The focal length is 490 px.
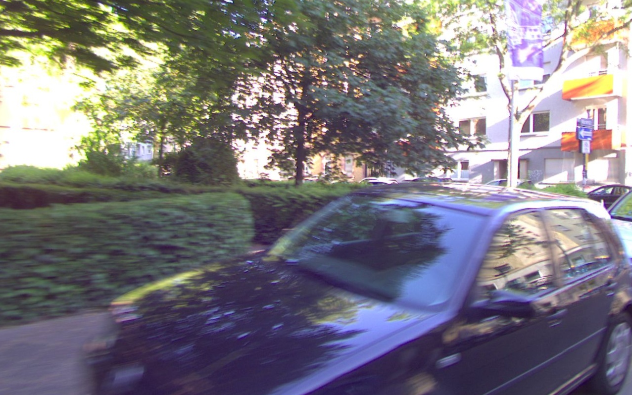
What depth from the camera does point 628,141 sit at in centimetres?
2518

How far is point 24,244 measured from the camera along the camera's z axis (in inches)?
171

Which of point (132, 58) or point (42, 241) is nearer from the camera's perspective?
point (42, 241)

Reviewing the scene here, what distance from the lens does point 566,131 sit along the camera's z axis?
26.5 m

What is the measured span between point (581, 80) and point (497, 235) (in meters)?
26.0

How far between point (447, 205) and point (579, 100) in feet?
93.3

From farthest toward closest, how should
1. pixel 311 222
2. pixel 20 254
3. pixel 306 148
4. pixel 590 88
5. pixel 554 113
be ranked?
pixel 554 113 > pixel 590 88 > pixel 306 148 > pixel 20 254 > pixel 311 222

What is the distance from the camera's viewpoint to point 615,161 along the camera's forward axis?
84.7ft

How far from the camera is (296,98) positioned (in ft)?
41.8

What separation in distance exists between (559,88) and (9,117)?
4321 centimetres

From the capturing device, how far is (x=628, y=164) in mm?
25260

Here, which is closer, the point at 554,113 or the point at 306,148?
the point at 306,148

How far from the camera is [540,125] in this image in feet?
109

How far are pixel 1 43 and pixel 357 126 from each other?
6.57 metres

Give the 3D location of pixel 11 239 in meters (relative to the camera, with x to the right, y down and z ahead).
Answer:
(-2.60, 0.34, 4.28)

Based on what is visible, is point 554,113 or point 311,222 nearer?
point 311,222

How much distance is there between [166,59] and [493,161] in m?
27.3

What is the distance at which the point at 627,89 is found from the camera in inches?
990

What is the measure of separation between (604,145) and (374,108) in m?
20.6

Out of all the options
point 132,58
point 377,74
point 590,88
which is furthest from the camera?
point 590,88

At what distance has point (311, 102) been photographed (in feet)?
35.0

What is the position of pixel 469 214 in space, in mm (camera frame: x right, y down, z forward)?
(895, 93, 2832)

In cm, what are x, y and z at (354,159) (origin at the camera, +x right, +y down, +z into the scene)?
(151, -145, 1905)
